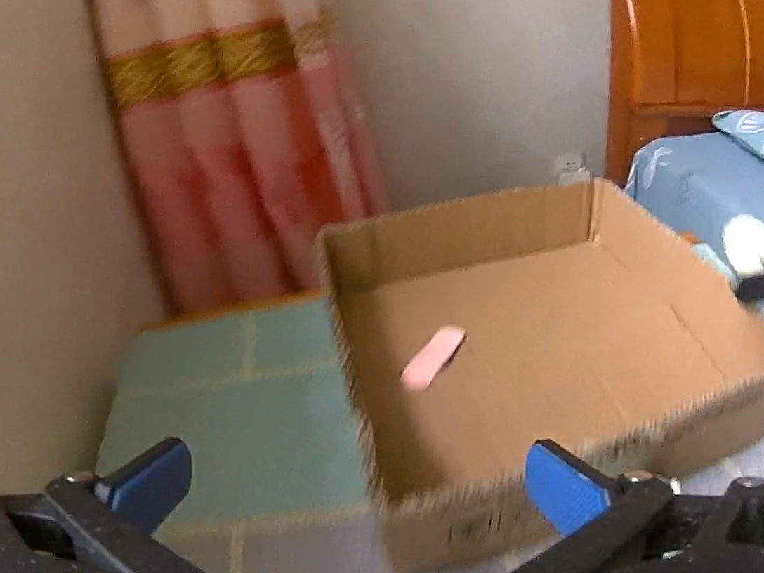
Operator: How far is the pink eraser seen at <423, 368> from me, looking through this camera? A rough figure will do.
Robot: 0.34 m
